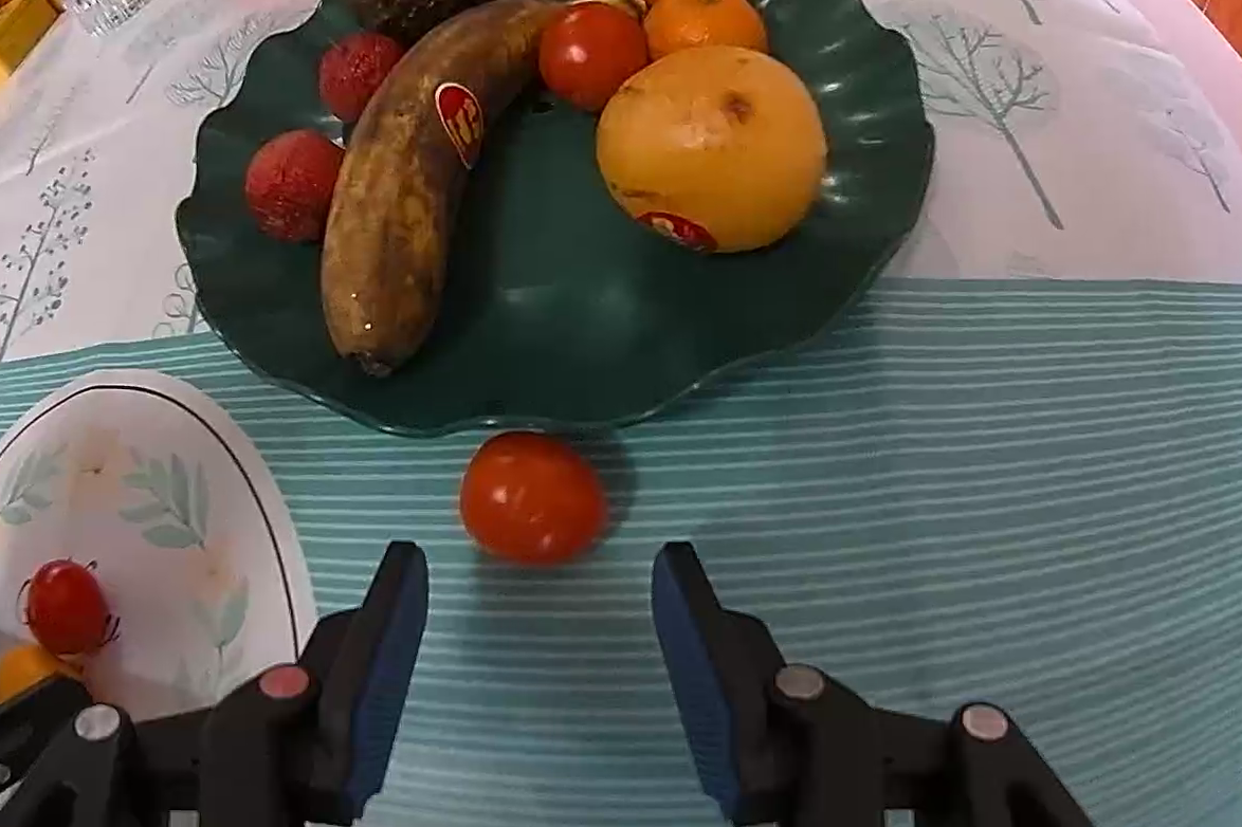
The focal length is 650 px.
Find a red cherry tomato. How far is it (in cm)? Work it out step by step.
Pixel: (533, 503)
Edge pixels: (461, 484), (605, 513)
Size in the image = √((605 − 461)² + (513 − 484)²) = 147 px
Real size ≈ 3.0 cm
Distance from the camera = focal length × real size ÷ size in the image = 650 × 3.0 ÷ 147 = 13.3 cm
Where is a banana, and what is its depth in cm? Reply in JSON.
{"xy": [416, 146], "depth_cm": 15.4}
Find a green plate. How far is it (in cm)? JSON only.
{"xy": [574, 317], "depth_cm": 16.0}
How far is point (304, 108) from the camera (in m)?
0.21
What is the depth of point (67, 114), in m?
0.30
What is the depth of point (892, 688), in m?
0.12
